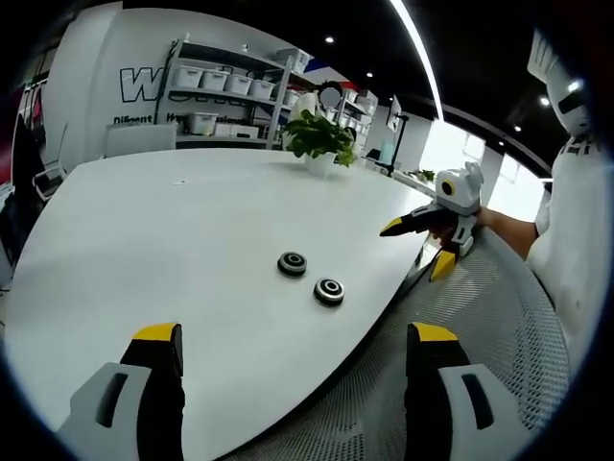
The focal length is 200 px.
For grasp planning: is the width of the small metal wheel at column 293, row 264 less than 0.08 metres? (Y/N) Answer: Y.
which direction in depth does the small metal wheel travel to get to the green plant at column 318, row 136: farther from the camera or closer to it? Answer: farther
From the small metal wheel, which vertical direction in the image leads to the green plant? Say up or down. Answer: up
